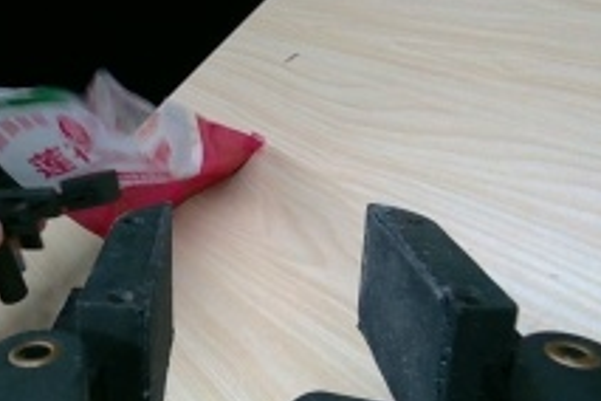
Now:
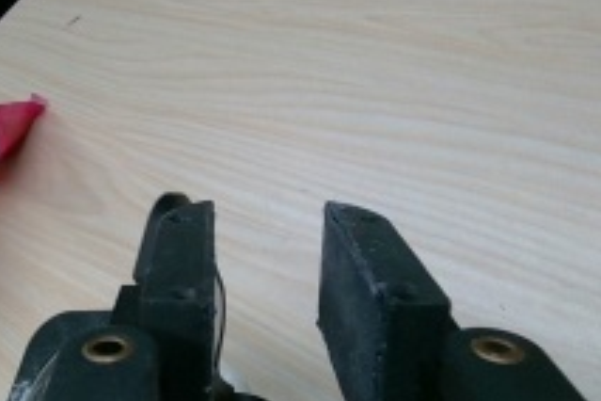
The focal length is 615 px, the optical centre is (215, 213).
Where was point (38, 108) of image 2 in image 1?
[255, 144]
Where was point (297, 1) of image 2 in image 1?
[547, 58]
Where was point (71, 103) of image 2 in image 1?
[290, 145]
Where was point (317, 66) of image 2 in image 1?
[572, 136]
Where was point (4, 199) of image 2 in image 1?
[222, 235]
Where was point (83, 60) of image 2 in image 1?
[302, 101]
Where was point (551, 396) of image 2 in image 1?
on the gripper
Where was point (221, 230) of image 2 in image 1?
hidden
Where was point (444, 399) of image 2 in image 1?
on the gripper
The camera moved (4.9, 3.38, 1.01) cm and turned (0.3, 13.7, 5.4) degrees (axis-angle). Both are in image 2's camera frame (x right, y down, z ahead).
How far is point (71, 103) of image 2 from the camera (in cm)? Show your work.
Same point in image 1: (290, 145)
Lens distortion: small
Corrected for the turn = (290, 145) rotated by (-0.3, -13.7, -5.4) degrees = (136, 148)
Shift in x = 136 − 71 = 65 px
Pixels from centre = 136 − 215 = -79 px
Depth = (focal length × move right − pixels from centre × move ahead) ÷ shift = (615 × 4.9 − (-79) × 1.01) ÷ 65 = (3013.5 − (-79.79)) ÷ 65 = 3093.29 ÷ 65 = 47.6 cm
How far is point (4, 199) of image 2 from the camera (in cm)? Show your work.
Same point in image 1: (222, 235)
Lens distortion: small
Corrected for the turn = (222, 235) rotated by (-0.3, -13.7, -5.4) degrees = (75, 245)
Shift in x = 75 − 4 = 71 px
Pixels from centre = 75 − 215 = -140 px
Depth = (focal length × move right − pixels from centre × move ahead) ÷ shift = (615 × 4.9 − (-140) × 1.01) ÷ 71 = (3013.5 − (-141.4)) ÷ 71 = 3154.9 ÷ 71 = 44.4 cm
